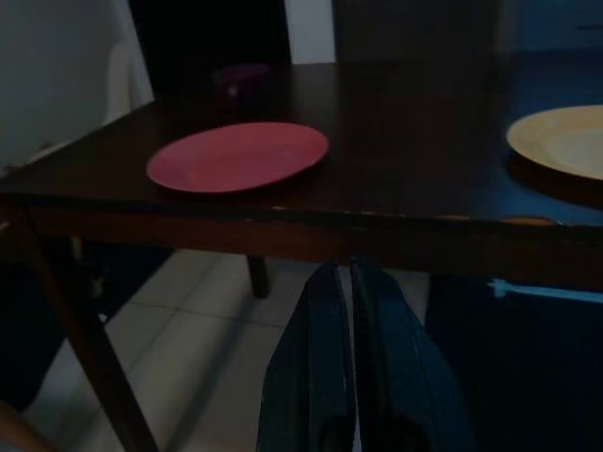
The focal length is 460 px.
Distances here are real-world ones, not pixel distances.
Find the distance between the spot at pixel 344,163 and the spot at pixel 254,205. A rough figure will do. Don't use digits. four inches
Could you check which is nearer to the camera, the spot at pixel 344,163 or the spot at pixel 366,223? the spot at pixel 366,223
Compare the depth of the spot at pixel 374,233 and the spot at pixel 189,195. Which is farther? the spot at pixel 189,195
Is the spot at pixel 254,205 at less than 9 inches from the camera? no
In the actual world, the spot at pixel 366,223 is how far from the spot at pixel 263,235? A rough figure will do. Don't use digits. four inches
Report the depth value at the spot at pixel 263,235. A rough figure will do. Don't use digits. seventeen inches
